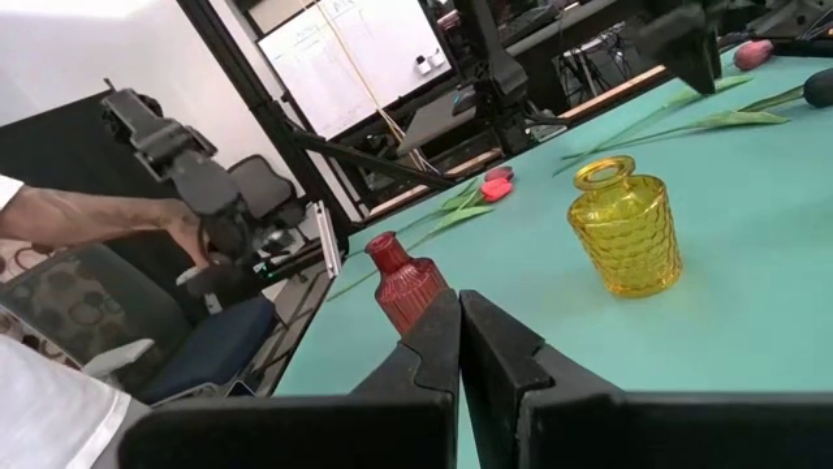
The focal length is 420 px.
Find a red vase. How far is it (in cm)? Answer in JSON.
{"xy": [411, 284], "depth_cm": 33.8}
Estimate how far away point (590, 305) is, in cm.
34.6
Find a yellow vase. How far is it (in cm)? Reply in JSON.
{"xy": [620, 213], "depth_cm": 29.5}
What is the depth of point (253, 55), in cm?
326.0
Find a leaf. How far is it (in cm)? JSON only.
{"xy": [790, 95], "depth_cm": 46.0}
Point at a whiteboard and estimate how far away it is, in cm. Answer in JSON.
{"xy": [383, 26], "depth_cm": 305.2}
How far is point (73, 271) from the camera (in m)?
1.765
